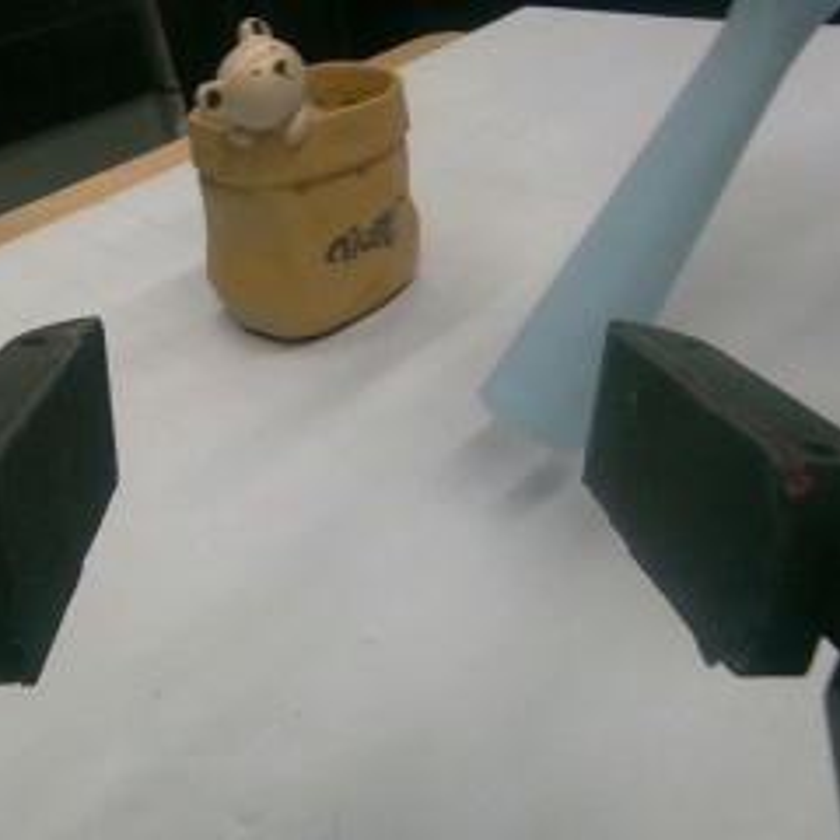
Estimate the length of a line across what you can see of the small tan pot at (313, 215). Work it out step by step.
Actual span ≈ 7.3 cm
Edges: (207, 214), (408, 188)
Apparent span = √((408 − 207)² + (214 − 188)²) = 203 px
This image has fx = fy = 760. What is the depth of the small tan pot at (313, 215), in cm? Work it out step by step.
Distance from the camera = focal length × actual span / apparent span = 760 × 7.3 / 203 = 27.3 cm
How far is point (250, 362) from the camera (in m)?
0.28
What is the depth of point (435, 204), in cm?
35.8
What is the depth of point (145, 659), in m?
0.18
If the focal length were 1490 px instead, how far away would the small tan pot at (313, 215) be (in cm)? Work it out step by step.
Distance from the camera = focal length × actual span / apparent span = 1490 × 7.3 / 203 = 53.6 cm
